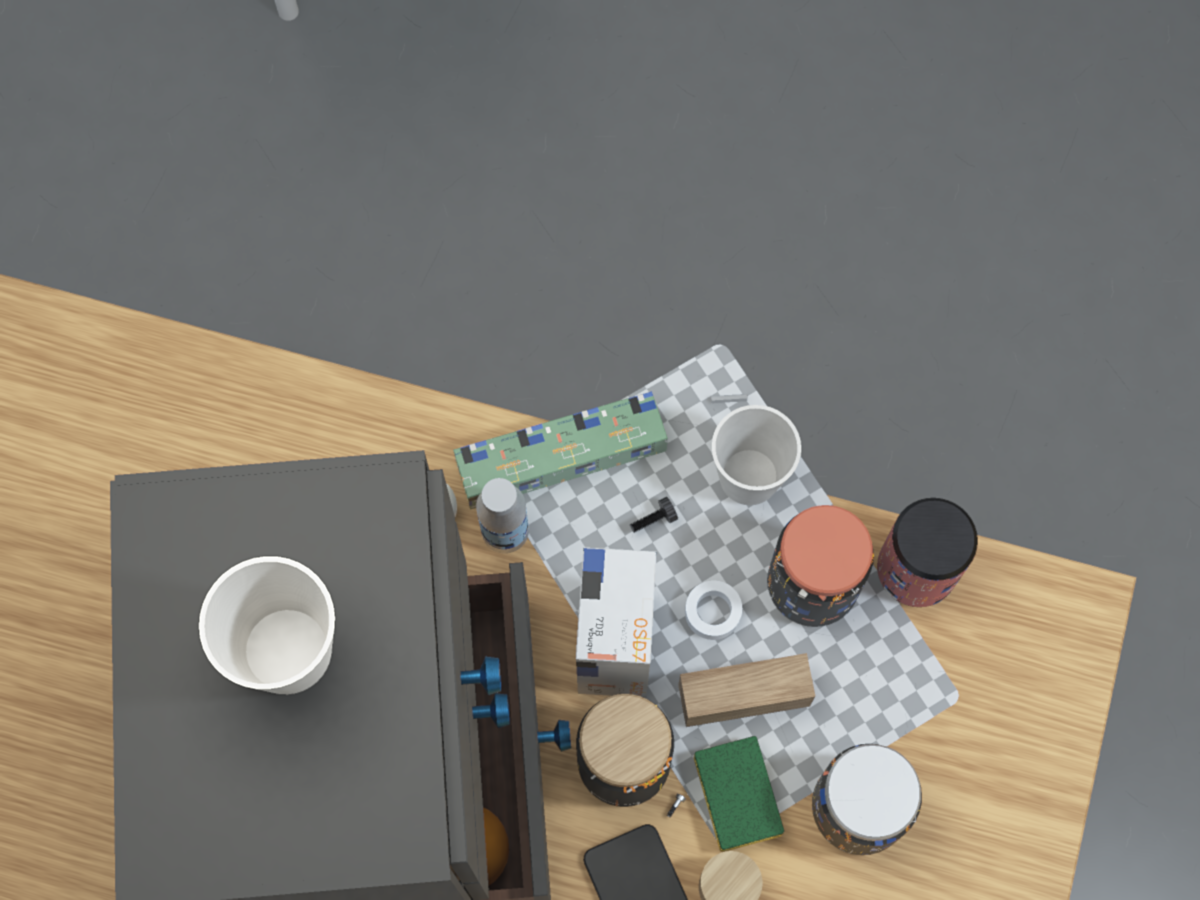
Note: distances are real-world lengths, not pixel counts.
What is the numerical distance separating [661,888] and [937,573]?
1.188 ft

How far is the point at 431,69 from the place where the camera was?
2.809 metres

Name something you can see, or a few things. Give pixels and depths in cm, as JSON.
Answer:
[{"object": "jar", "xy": [624, 750], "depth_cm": 169.9}]

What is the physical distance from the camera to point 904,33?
111.20 inches

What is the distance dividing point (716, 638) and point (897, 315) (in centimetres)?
96.9

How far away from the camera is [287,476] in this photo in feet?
4.735

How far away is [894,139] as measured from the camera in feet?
9.109

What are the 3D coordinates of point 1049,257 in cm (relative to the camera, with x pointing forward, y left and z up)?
(272.5, -59.8, 25.6)

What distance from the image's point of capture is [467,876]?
1.456m

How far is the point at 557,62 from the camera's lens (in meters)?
2.812

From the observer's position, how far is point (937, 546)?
1.759m

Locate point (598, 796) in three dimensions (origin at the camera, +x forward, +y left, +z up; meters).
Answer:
(1.782, 0.001, -0.301)

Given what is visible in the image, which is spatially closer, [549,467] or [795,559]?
[795,559]

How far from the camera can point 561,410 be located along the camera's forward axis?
2.661 meters

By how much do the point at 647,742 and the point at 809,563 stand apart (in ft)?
0.673

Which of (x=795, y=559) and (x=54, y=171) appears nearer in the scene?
(x=795, y=559)

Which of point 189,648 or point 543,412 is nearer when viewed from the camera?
point 189,648

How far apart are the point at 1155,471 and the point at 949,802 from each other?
3.175ft
